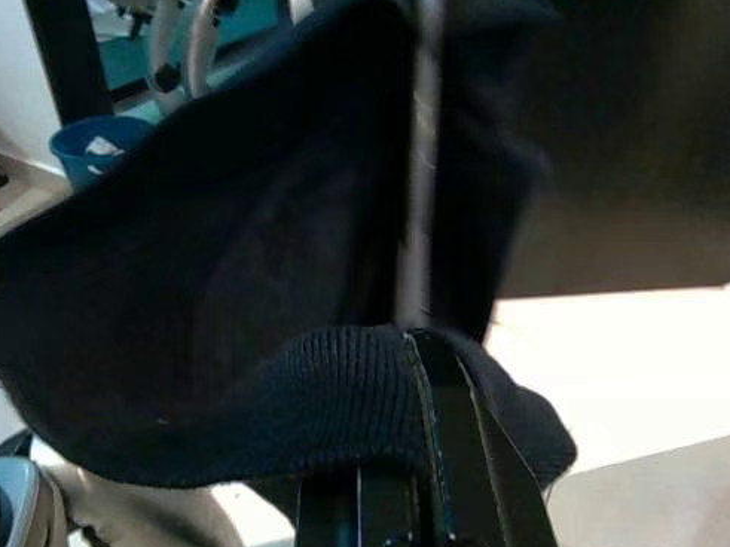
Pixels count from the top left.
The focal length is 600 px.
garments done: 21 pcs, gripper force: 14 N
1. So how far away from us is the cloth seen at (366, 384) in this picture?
7.7 cm
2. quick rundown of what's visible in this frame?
A dark garment or cloth with a ribbed edge, a blurry vertical rod, dark gripper jaws, a blue bin and some pale curved tubes in the background.
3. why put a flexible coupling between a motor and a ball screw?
It takes up small shaft misalignments so the bearings don't get side-loaded.
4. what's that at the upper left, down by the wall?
It's a blue bin with something white inside.
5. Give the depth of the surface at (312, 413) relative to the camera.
7.6 cm
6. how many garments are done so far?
21 pcs
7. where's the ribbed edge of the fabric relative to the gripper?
The ribbed edge is at the gripper's jaws, bunched up right next to them.
